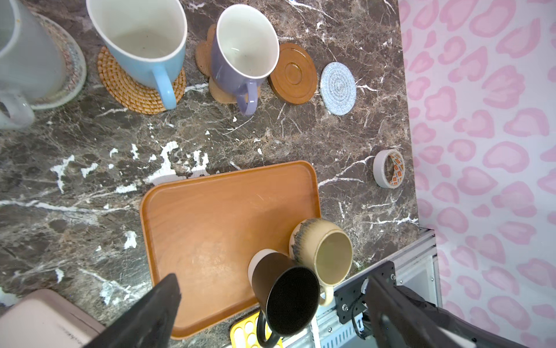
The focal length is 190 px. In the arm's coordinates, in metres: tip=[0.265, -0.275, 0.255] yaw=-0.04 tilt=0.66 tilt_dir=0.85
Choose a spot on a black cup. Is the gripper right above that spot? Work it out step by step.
Black cup: at (269, 268)
Where the gripper would land: (201, 212)
Offset right in the picture ≈ 0.086 m
Offset up in the picture ≈ -0.075 m
Picture right, in the arm's axes = (cos(yaw), sin(yaw)) = (cos(-0.04), sin(-0.04)) = (0.999, -0.040)
Picture up, in the arm's axes = (-sin(yaw), cos(yaw)) = (0.040, 0.999)
Move = offset right * picture right + offset up * picture up = 0.086 * (0.999, -0.040) + (-0.075) * (0.040, 0.999) = (0.083, -0.078) m
Goal = tip + move = (0.265, -0.275) + (0.083, -0.078) = (0.348, -0.353) m
Length of the move = sqrt(0.083^2 + (-0.078)^2) = 0.114 m
Lined up (within 0.02 m)? 0.114 >= 0.02, so no
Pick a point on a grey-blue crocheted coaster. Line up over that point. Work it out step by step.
Grey-blue crocheted coaster: at (338, 91)
Where the gripper would land: (201, 212)
Offset right in the picture ≈ 0.287 m
Offset up in the picture ≈ 0.232 m
Picture right, in the arm's axes = (cos(yaw), sin(yaw)) = (cos(-0.04), sin(-0.04)) = (0.999, -0.040)
Picture up, in the arm's axes = (-sin(yaw), cos(yaw)) = (0.040, 0.999)
Move = offset right * picture right + offset up * picture up = 0.287 * (0.999, -0.040) + 0.232 * (0.040, 0.999) = (0.296, 0.220) m
Goal = tip + move = (0.265, -0.275) + (0.296, 0.220) = (0.561, -0.055) m
Length of the move = sqrt(0.296^2 + 0.220^2) = 0.369 m
Lined up already (within 0.02 m)? 0.369 >= 0.02, so no
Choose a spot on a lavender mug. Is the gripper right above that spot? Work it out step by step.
Lavender mug: at (246, 47)
Where the gripper would land: (201, 212)
Offset right in the picture ≈ 0.063 m
Offset up in the picture ≈ 0.250 m
Picture right, in the arm's axes = (cos(yaw), sin(yaw)) = (cos(-0.04), sin(-0.04)) = (0.999, -0.040)
Picture up, in the arm's axes = (-sin(yaw), cos(yaw)) = (0.040, 0.999)
Move = offset right * picture right + offset up * picture up = 0.063 * (0.999, -0.040) + 0.250 * (0.040, 0.999) = (0.073, 0.247) m
Goal = tip + move = (0.265, -0.275) + (0.073, 0.247) = (0.338, -0.028) m
Length of the move = sqrt(0.073^2 + 0.247^2) = 0.258 m
Lined up (within 0.02 m)? 0.258 >= 0.02, so no
